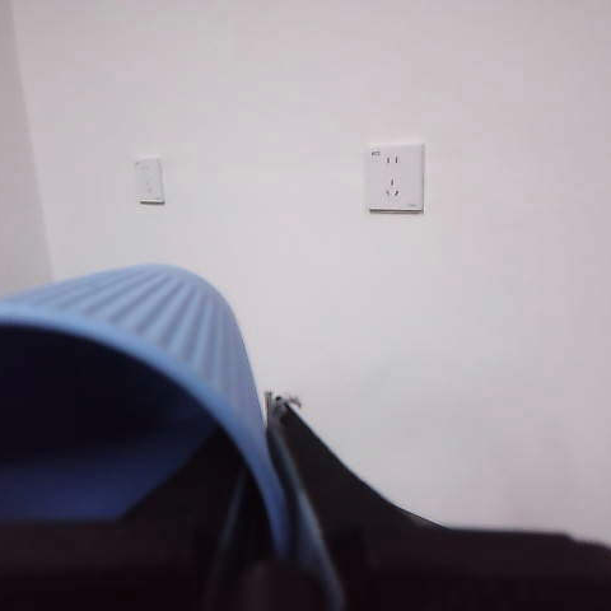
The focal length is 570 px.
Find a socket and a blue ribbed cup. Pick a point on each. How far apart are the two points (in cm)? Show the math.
Socket: pixel (396, 176), depth ≈ 74.6 cm
Blue ribbed cup: pixel (125, 326), depth ≈ 9.5 cm
Offset in the image plane ≈ 25.5 cm
Depth offset = 74.6 - 9.5 = 65.1 cm
Straight-line distance = sqrt(offset in the image plane^2 + depth offset^2) = sqrt(25.5^2 + 65.1^2) = 69.9 cm
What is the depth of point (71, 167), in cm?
108.7
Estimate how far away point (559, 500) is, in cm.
74.7
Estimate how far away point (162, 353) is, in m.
0.09
